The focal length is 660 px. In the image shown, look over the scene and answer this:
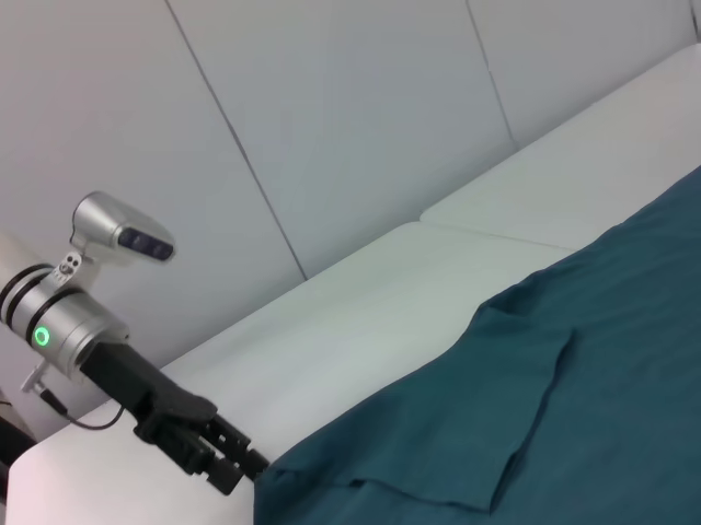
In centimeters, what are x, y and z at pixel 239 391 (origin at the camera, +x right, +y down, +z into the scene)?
(-12.5, 13.4, 70.6)

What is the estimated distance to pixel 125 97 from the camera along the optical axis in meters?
0.810

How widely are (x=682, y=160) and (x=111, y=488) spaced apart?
68.3 centimetres

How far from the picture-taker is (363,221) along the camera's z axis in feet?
3.190

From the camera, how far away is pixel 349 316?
746 millimetres

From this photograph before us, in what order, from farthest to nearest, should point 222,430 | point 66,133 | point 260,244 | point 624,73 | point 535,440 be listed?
point 624,73 → point 260,244 → point 66,133 → point 222,430 → point 535,440

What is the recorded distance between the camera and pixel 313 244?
37.41 inches

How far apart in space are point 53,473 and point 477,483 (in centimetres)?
51.4

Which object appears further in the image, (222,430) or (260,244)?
(260,244)

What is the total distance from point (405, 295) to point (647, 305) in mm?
272

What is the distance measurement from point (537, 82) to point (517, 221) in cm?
35.1

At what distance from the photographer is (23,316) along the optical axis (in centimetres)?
52.5

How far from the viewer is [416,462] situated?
1.535ft

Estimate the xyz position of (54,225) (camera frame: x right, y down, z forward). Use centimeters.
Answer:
(-36.7, -4.8, 81.3)

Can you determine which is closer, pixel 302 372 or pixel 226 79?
pixel 302 372

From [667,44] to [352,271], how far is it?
0.674 metres

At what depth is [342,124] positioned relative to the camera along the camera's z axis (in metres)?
0.925

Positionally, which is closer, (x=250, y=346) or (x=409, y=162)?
(x=250, y=346)

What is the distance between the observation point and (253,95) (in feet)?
2.851

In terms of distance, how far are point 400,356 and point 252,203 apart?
14.79 inches

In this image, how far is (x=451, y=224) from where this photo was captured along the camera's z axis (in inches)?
33.74

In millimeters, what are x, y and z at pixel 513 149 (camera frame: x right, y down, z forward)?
(244, -181, 1040)

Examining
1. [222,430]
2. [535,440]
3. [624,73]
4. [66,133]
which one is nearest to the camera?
[535,440]
